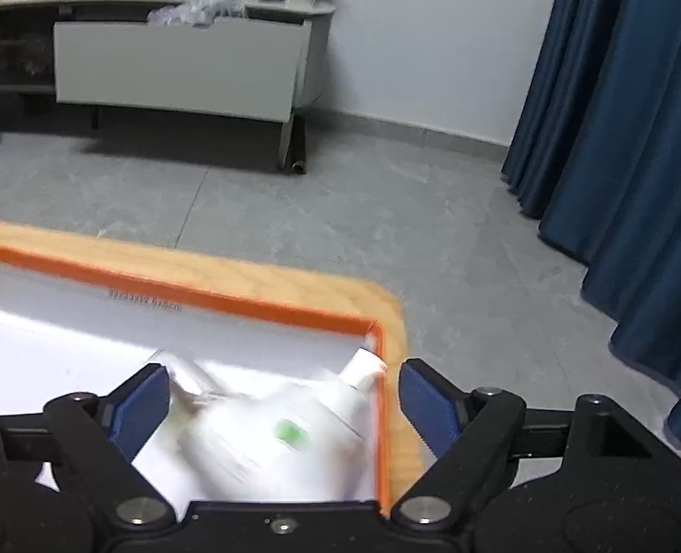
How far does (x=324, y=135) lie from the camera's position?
1.532 meters

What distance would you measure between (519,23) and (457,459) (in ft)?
5.374

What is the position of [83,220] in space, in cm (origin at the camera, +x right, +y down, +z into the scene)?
(-55.1, -11.9, 94.9)

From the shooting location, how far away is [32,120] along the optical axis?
4.257ft

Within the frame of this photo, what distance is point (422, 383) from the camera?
0.118 meters

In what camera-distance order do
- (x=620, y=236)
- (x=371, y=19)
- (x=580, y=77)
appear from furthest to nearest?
(x=371, y=19) > (x=580, y=77) > (x=620, y=236)

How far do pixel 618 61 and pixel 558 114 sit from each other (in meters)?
0.268

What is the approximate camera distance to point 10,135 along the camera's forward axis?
1.201 meters

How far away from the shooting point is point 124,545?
0.048 meters

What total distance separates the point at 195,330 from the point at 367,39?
142.6 cm

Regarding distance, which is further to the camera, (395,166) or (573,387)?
(395,166)

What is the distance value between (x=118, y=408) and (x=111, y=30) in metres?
1.117

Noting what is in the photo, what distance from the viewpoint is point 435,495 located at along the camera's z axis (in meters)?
0.063

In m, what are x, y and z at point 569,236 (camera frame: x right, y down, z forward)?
(0.617, -0.100, 1.209)

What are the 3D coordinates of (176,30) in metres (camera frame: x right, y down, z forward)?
(-0.353, -0.547, 0.941)

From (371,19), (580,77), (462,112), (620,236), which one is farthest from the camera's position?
(462,112)

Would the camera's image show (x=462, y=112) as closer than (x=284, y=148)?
No

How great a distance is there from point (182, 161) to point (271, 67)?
1.245 feet

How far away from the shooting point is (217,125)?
1456mm

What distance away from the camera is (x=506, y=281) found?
107.0cm

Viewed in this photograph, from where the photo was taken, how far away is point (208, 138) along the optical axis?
1366 mm

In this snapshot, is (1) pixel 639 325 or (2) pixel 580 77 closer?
(1) pixel 639 325

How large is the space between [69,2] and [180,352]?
1.195 m
